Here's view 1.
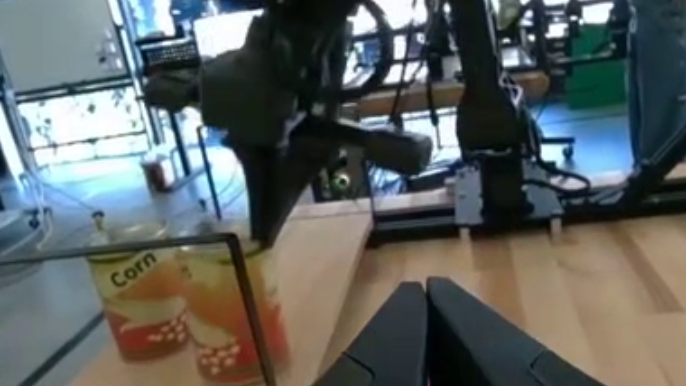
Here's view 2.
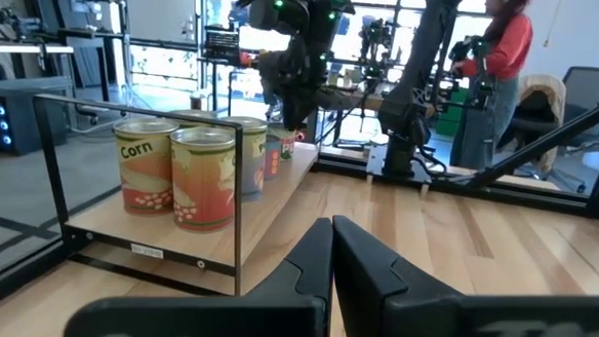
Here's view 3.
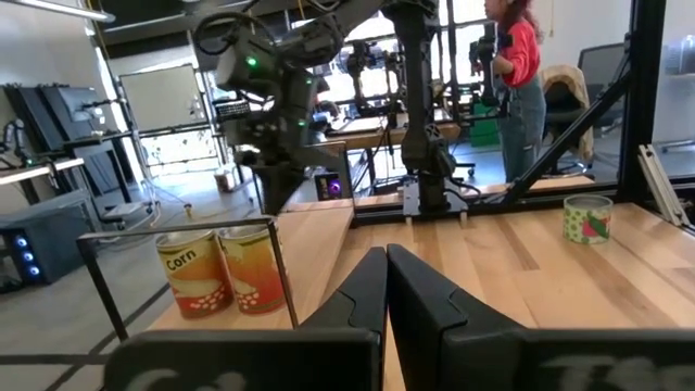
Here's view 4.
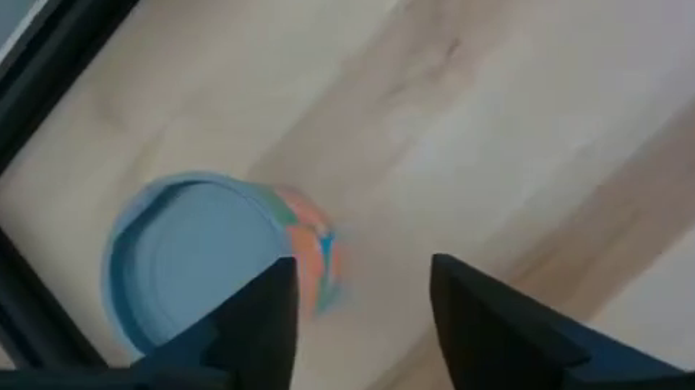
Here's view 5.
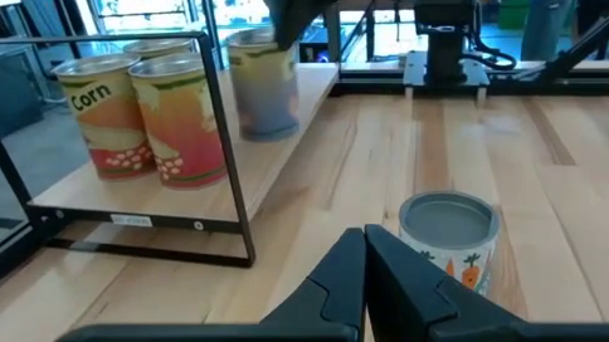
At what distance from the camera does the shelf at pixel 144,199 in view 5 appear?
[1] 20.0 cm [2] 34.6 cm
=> 2
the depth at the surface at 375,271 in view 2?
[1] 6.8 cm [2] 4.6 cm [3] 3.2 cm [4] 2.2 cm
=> 1
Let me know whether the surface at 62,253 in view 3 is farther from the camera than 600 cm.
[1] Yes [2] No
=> 2
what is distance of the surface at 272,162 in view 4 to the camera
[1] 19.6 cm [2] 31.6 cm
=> 1
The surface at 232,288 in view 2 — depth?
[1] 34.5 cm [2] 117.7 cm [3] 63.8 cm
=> 1
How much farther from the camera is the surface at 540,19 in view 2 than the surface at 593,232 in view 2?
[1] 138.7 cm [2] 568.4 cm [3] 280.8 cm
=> 3
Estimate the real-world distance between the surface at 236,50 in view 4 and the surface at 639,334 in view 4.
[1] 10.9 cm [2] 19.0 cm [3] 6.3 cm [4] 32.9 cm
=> 2
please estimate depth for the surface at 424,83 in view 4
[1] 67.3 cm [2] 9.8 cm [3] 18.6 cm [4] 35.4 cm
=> 3
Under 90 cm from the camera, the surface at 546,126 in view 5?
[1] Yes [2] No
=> 1
